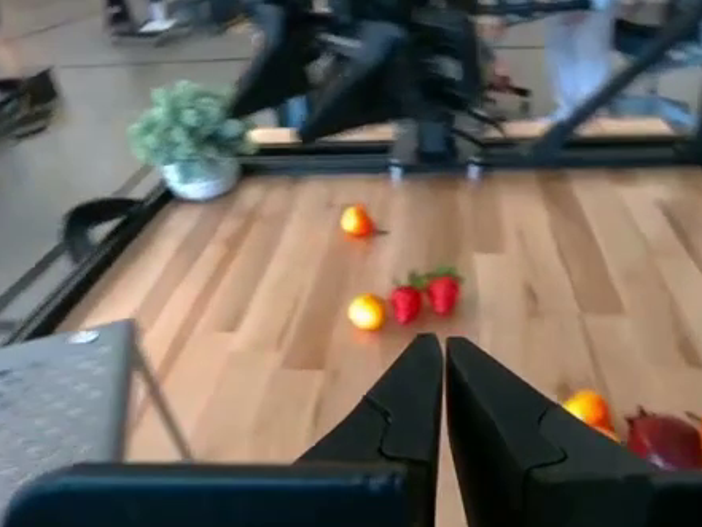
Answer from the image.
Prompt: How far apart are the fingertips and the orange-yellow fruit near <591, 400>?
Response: 288 millimeters.

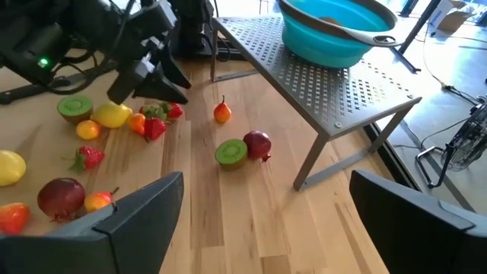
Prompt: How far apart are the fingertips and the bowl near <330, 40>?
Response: 287 millimeters.

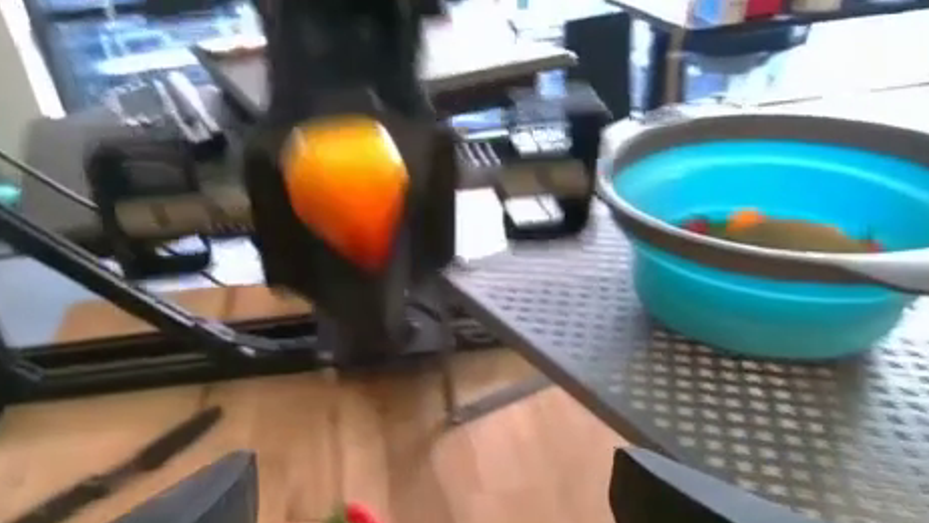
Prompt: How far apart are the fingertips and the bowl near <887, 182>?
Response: 407 millimeters.

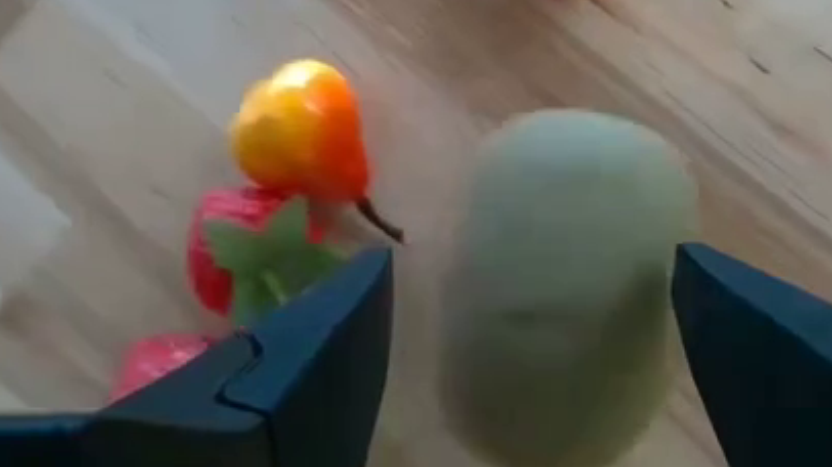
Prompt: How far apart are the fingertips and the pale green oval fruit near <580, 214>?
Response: 11 millimeters.

